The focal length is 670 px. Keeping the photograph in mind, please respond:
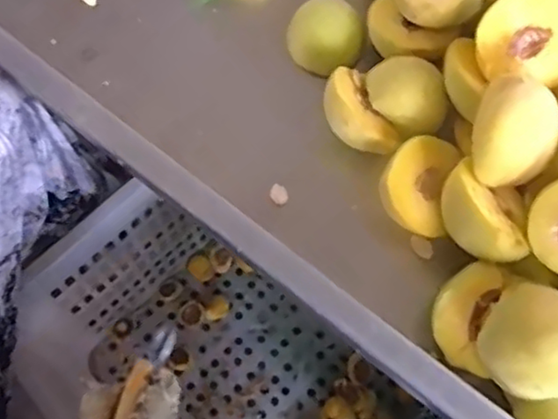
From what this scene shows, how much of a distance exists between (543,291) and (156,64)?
0.32 metres

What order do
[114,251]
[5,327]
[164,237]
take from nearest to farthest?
[5,327]
[114,251]
[164,237]

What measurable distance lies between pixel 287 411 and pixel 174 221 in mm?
263

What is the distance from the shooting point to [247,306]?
2.756 ft

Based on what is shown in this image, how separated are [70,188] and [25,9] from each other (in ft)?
0.51

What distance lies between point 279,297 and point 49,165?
1.281ft

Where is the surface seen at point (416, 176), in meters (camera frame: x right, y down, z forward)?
(0.088, -0.021, 0.436)

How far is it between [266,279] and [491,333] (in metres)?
0.48

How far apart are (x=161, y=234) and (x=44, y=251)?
0.16 metres

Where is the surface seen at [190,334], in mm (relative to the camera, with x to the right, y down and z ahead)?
(-107, 151, 817)

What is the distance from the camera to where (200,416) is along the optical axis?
787 mm

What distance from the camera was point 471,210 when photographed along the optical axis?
409 mm

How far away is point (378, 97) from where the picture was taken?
456mm

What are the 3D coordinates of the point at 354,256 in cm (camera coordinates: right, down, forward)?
(5.6, 3.5, 50.6)

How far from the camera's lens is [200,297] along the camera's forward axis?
2.763ft

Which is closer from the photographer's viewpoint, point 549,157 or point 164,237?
point 549,157

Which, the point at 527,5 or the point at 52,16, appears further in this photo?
the point at 52,16

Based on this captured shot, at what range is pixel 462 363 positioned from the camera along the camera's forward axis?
415 mm

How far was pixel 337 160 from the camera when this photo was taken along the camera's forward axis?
49.4 centimetres

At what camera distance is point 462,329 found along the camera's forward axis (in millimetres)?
417

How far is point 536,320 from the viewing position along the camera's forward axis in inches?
15.01

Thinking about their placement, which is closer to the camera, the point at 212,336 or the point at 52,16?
the point at 52,16

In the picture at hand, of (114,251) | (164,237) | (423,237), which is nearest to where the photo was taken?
(423,237)
